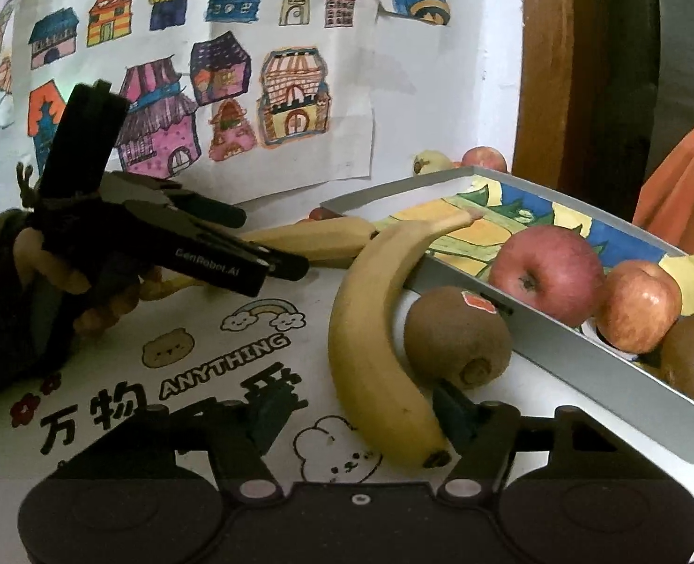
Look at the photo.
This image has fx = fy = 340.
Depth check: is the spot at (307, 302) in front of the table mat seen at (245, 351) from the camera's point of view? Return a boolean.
False
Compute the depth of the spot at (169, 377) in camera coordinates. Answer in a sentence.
The camera's distance to the spot at (169, 377) comes out to 18.9cm.
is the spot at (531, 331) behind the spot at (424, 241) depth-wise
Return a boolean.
False
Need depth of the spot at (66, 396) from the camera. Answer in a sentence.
The camera sees the spot at (66, 396) at a depth of 16.8cm.
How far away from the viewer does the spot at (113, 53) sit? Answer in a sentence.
The spot at (113, 53) sits 19.6cm from the camera.
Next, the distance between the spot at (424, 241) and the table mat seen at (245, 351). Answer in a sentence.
The real-world distance between the spot at (424, 241) and the table mat seen at (245, 351) is approximately 13.0cm.
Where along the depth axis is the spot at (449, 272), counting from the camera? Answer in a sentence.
Seen from the camera, the spot at (449, 272) lies at a depth of 21.0cm.
